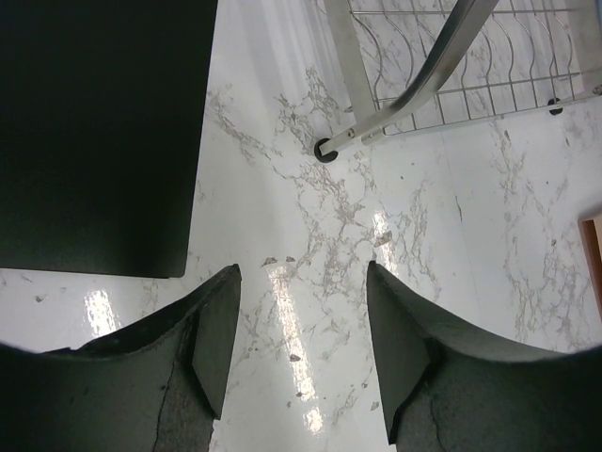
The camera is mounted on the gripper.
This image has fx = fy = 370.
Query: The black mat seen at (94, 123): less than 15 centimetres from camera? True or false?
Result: False
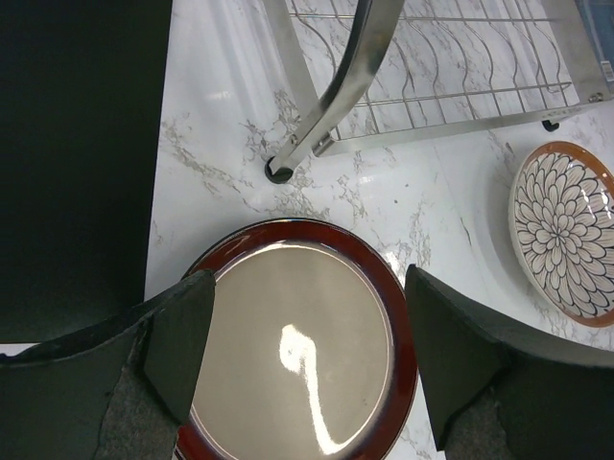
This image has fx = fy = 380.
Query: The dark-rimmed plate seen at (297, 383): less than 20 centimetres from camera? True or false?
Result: False
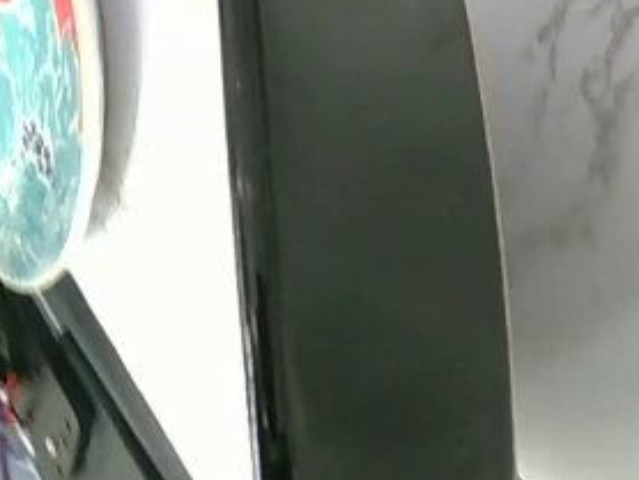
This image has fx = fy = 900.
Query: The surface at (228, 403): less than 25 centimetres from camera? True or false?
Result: False
